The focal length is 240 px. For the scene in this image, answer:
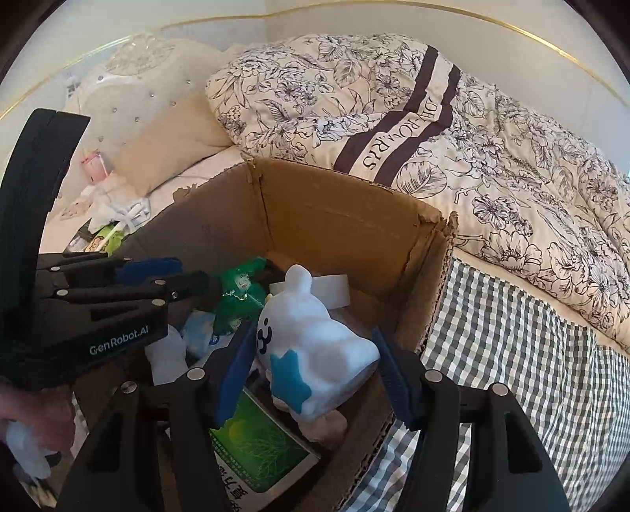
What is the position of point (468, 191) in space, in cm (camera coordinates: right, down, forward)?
(26.1, -12.4, 33.8)

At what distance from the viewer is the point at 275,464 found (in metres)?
0.114

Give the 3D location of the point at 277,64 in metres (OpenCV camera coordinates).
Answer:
(-0.104, -0.565, 0.508)

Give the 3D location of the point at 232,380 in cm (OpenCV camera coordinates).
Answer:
(-3.0, 4.2, 7.7)

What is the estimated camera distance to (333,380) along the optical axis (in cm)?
8.4

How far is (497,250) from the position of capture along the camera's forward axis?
0.296 m

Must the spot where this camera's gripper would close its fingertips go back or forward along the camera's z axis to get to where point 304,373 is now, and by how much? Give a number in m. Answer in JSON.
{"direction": "back", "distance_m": 0.043}

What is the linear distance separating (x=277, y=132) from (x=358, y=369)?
533 millimetres

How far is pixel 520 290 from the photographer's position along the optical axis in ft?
0.889

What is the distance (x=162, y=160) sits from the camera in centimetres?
52.3

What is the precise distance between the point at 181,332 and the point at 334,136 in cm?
42.5

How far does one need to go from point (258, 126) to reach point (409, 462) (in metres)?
0.708

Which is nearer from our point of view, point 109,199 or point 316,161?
point 316,161

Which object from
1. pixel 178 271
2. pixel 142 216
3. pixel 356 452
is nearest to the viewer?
pixel 356 452

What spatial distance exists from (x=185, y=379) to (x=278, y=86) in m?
0.680

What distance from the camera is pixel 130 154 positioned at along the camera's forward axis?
1.860 ft

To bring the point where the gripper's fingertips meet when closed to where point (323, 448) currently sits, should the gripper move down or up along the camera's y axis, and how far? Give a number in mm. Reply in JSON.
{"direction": "down", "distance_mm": 90}

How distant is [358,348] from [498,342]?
267mm

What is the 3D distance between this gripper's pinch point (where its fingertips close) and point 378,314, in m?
0.159

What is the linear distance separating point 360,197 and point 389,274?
88 millimetres

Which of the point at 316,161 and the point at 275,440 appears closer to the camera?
the point at 275,440

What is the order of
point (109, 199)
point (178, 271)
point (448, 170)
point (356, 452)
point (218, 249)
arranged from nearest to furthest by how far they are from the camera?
point (356, 452), point (178, 271), point (218, 249), point (448, 170), point (109, 199)

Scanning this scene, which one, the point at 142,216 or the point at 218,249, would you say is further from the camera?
the point at 142,216

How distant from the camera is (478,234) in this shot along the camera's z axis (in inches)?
12.15

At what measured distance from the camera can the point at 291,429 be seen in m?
0.139

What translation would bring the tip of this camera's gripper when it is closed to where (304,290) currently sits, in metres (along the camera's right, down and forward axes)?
(-0.006, -0.024, -0.013)

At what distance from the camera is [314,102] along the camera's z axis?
1.759 ft
